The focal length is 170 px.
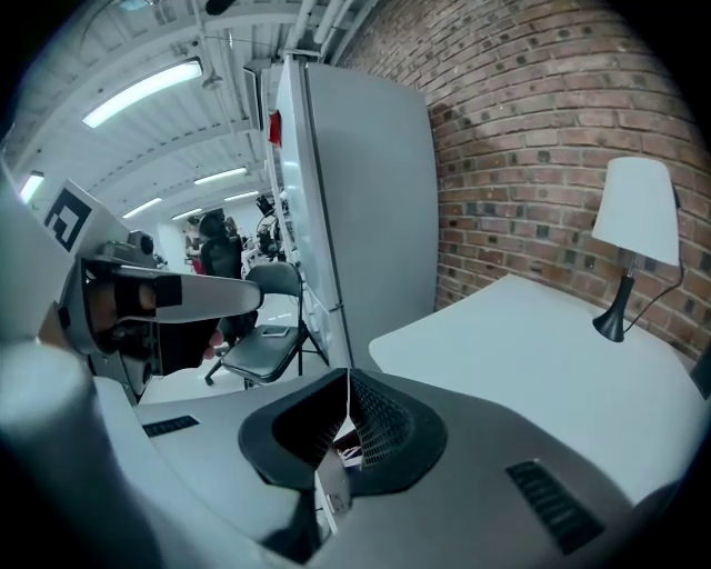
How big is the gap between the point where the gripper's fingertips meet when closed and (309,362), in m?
1.18

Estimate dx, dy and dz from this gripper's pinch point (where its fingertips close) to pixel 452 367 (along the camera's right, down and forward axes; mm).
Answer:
(163, 73, 123)

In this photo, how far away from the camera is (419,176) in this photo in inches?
21.35

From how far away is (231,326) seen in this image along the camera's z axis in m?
0.87

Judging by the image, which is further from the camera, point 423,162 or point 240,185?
point 240,185

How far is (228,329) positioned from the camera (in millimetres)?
859

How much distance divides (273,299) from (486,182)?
95.97 inches

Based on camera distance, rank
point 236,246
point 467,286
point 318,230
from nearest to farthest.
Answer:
point 318,230 < point 467,286 < point 236,246

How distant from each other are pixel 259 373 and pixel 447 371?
722 millimetres

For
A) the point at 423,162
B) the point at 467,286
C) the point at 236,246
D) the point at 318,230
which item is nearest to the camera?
the point at 318,230

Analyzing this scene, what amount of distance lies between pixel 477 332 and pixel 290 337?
0.82 metres

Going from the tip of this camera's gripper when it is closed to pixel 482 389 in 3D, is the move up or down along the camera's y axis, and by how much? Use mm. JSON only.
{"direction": "down", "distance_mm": 91}

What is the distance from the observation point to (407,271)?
0.66 metres

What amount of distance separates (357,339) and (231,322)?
0.78 meters

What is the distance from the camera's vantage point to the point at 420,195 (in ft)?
1.87

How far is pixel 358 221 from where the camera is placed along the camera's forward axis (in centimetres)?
50.1

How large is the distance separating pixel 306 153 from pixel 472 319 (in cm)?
57.6

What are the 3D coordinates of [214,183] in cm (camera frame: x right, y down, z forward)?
(-348.5, -259.5, 310.5)

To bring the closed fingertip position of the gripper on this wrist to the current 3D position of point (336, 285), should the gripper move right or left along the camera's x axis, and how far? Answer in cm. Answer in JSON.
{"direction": "left", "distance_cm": 5.1}

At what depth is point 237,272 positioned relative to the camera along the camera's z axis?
959mm

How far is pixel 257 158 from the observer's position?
321.4cm

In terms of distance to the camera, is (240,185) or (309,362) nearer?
(309,362)

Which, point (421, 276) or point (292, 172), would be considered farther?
point (421, 276)

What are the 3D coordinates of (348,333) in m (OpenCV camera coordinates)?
(-0.022, 0.176, 0.622)

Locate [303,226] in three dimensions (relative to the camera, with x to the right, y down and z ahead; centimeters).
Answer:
(-17.0, -20.7, 53.9)

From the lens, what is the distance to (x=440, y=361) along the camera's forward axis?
24.5 centimetres

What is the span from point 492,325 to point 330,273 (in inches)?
17.51
